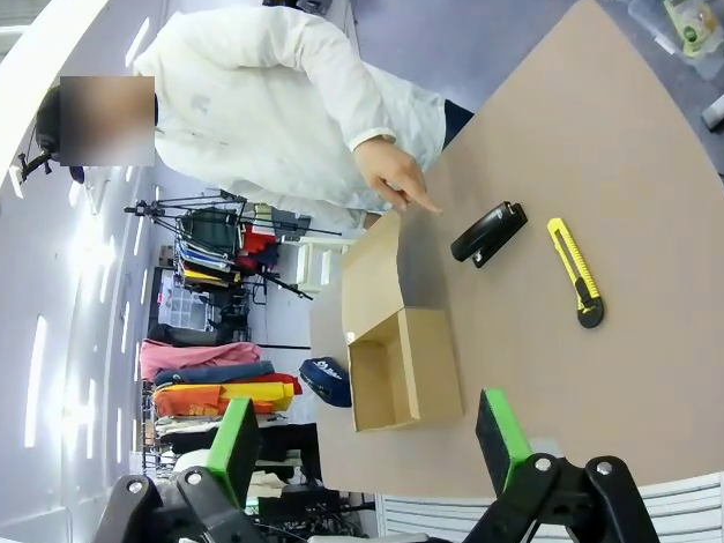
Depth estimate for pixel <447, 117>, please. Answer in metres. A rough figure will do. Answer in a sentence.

The z-distance from the camera to pixel <447, 117> is 0.91 m.

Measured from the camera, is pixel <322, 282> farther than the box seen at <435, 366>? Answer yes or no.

yes

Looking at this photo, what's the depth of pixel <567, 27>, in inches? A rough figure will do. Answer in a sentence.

Seen from the camera, pixel <567, 27> lies at a depth of 19 in.

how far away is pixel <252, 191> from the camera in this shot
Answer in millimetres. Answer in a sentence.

Pixel <252, 191> lies at roughly 925 mm from the camera.

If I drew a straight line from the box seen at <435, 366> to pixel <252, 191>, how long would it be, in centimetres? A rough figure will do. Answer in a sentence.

In the real scene, the box seen at <435, 366> and pixel <252, 191> are separated by 57 cm, point to point.

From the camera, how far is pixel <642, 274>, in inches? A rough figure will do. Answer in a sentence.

From the lens, pixel <642, 274> is about 15 in away.

